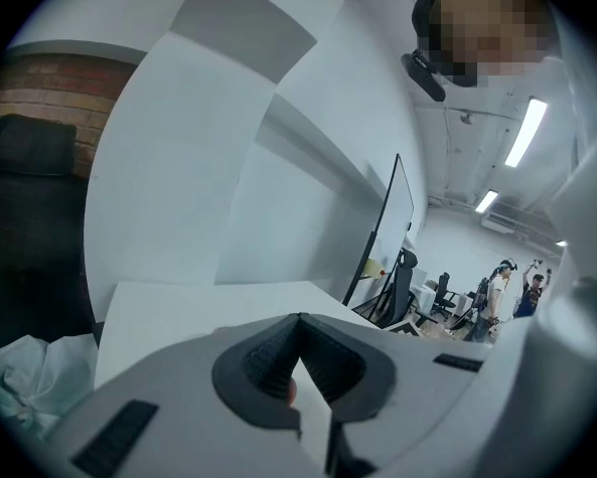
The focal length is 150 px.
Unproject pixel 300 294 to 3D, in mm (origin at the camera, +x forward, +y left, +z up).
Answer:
(634, -9, -240)

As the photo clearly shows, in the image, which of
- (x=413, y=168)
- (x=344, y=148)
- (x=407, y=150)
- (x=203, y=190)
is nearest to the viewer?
(x=203, y=190)

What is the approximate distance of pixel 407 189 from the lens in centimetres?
120.4

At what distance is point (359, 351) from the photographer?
5.4 centimetres

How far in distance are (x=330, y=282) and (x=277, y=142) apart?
1.193 meters

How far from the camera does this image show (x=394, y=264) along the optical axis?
1.680 metres

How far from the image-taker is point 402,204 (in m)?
1.190

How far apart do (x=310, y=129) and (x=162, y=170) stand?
0.606 m

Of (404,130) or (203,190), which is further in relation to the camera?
(404,130)

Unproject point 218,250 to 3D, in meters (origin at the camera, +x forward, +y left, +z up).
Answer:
(0.447, 0.252, -0.035)

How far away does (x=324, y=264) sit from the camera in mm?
1200

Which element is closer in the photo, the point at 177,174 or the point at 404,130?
the point at 177,174

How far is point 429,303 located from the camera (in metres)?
1.622

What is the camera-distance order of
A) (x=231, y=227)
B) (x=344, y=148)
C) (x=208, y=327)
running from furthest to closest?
(x=344, y=148) → (x=231, y=227) → (x=208, y=327)

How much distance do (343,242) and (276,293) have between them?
89.1cm

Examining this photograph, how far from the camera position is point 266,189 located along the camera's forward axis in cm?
68.5

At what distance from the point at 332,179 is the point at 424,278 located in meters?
1.804

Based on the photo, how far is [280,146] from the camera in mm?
659

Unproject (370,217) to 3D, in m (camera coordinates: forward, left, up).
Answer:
(1.544, -0.779, 0.229)

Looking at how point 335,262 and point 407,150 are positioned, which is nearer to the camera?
point 335,262

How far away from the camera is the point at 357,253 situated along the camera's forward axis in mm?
1577

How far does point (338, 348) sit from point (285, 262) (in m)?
0.856

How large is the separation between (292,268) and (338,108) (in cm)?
95.0
